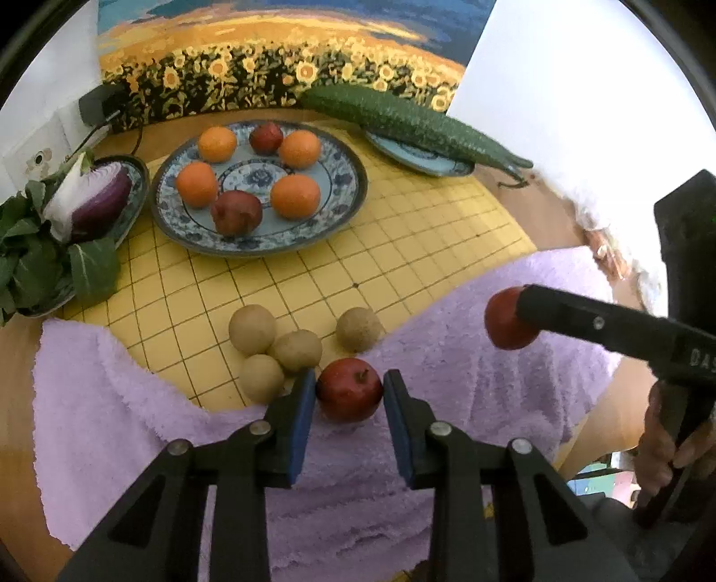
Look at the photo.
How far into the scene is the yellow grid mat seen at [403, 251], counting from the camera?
20.5 centimetres
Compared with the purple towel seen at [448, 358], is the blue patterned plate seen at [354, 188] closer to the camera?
no
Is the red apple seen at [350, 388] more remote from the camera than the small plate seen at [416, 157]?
no
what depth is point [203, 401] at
13.0 centimetres
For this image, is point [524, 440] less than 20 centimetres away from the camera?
yes
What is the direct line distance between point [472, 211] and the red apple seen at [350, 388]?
23.4 centimetres
